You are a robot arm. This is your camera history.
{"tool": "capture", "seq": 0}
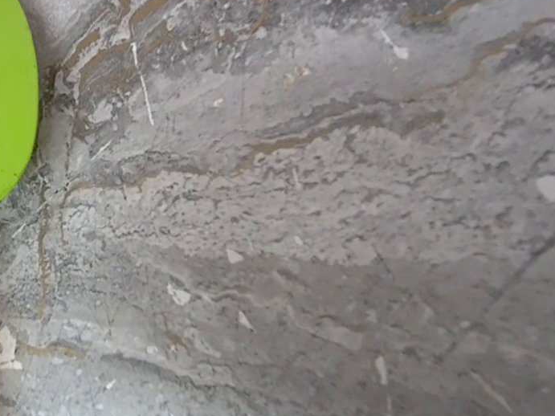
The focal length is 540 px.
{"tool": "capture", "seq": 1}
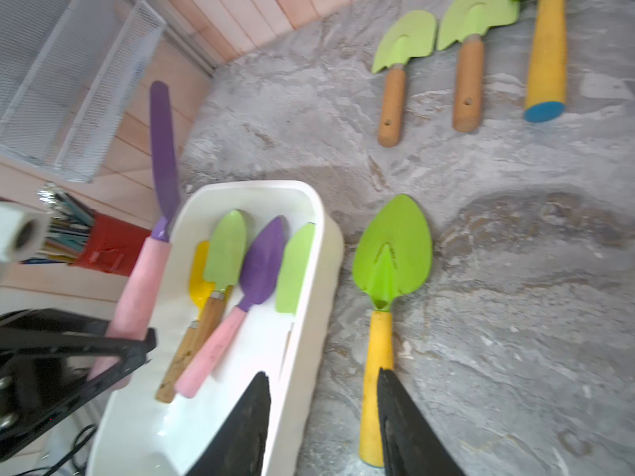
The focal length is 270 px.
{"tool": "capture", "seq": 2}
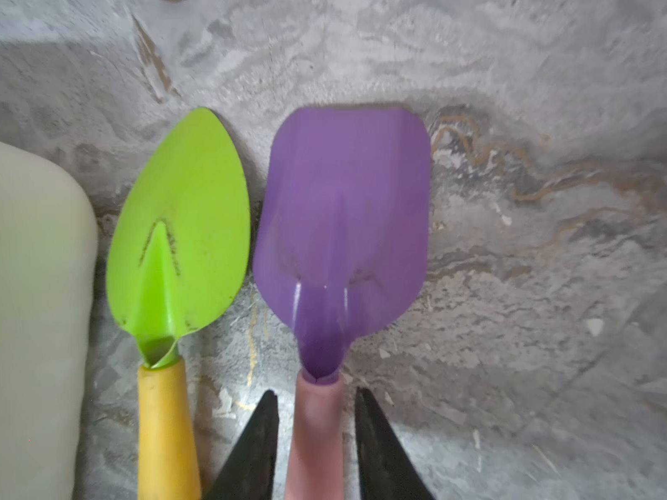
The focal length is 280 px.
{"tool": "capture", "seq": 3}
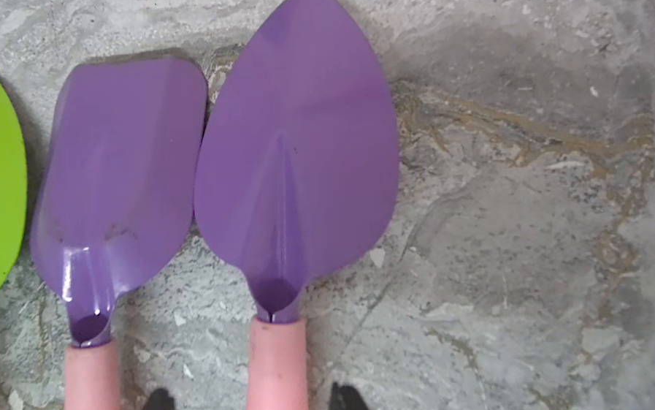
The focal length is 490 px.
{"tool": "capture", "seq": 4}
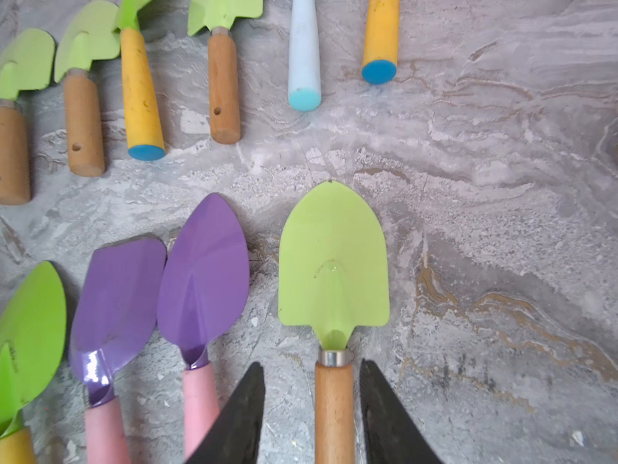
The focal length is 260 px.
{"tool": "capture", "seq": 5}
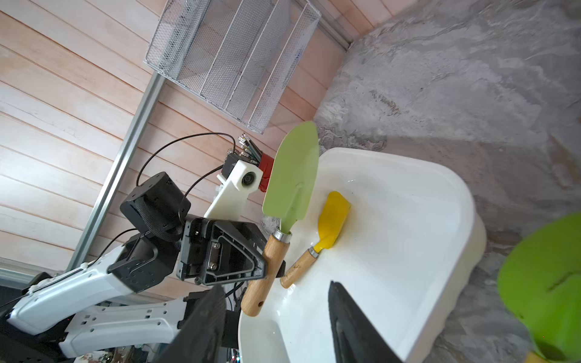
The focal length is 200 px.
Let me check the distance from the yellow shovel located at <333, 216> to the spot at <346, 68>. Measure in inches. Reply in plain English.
Just about 16.9 inches.
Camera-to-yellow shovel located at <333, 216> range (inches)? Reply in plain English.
Approximately 13.3 inches.
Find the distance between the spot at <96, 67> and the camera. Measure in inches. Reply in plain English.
The spot at <96, 67> sits about 20.5 inches away.
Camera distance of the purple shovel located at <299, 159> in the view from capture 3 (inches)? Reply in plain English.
About 6.2 inches.
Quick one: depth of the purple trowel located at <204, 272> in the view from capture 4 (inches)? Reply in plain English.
The camera is 6.9 inches from the purple trowel located at <204, 272> in the view from capture 4.
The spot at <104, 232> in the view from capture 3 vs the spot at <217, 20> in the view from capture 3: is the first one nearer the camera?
yep
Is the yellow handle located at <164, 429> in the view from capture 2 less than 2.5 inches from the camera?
nope
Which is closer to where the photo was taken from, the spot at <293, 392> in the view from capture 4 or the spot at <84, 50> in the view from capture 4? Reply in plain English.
It looks like the spot at <293, 392> in the view from capture 4 is nearer.
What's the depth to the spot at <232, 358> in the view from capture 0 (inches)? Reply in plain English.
About 6.5 inches.
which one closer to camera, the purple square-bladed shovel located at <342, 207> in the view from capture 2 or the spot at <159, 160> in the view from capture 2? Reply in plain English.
The purple square-bladed shovel located at <342, 207> in the view from capture 2 is closer.
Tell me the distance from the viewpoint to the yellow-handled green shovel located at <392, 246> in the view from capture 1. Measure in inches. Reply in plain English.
I'd estimate 9.1 inches.
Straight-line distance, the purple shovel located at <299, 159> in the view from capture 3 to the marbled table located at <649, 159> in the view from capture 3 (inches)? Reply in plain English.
It's about 4.3 inches.
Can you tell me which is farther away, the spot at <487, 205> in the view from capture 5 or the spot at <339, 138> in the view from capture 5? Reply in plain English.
The spot at <339, 138> in the view from capture 5 is farther.
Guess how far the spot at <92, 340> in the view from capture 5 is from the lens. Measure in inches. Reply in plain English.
About 13.5 inches.
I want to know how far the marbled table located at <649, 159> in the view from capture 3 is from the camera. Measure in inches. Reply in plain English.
The marbled table located at <649, 159> in the view from capture 3 sits about 6.7 inches away.
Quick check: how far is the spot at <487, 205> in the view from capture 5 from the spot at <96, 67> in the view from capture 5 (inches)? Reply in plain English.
Around 31.5 inches.
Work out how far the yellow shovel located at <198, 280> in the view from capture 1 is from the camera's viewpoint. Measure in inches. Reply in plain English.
Somewhere near 14.4 inches.
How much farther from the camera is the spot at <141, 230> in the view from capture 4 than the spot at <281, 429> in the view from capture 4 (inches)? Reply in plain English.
Roughly 1.7 inches farther from the camera.
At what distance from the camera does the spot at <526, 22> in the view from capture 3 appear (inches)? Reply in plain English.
6.9 inches.
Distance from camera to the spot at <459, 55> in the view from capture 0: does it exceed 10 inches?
nope
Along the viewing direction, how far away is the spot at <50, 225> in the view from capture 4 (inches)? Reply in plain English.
Around 9.0 inches.
